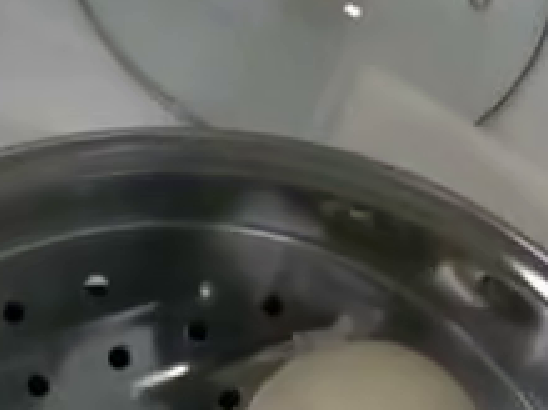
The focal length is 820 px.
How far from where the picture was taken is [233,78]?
423 mm

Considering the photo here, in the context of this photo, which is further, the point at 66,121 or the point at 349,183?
the point at 66,121

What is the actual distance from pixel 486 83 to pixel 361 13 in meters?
0.077

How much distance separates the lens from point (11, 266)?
0.854 ft

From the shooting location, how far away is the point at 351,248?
0.857ft

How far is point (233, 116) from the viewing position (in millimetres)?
417

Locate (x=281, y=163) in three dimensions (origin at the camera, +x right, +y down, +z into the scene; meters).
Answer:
(0.003, -0.012, 0.260)

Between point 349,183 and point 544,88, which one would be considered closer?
point 349,183

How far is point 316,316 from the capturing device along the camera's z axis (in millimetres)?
264

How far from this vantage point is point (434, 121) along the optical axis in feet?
1.425

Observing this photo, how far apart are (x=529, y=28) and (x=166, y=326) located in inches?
11.49

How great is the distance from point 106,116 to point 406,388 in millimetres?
242

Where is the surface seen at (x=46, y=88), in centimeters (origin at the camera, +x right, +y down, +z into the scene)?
(-11.1, -5.6, 41.5)

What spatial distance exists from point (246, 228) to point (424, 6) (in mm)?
234

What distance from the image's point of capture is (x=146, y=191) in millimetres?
265

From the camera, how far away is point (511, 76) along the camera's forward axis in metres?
0.447

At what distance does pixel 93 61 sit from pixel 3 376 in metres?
0.219

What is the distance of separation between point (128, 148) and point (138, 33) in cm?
17.6

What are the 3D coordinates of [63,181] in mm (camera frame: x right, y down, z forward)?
(-65, -7, 261)

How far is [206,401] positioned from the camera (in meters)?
0.264
